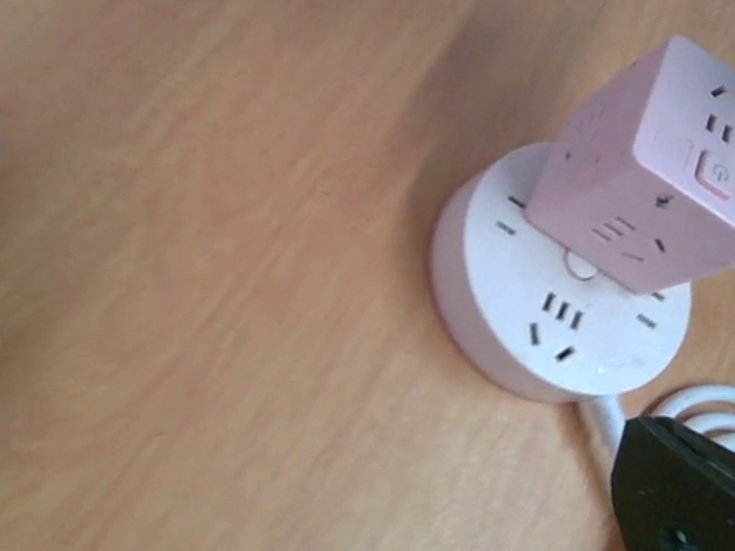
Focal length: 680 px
Is the socket at (542, 324) left or right of the gripper, and by how much?
Answer:
right: 0.087 m
Is the small pink adapter at (668, 181) left or right of the gripper, and by how much?
Answer:
right: 0.111 m
Is the power button at (713, 171) left or right of the gripper, and by how much?
Answer:
right: 0.127 m
Could you estimate how far the power button at (713, 171) is from the camera?
Answer:
0.211 m
Robot self-check: advance 0.085 m in gripper direction; still short of the small pink adapter at (668, 181)?
Answer:
yes
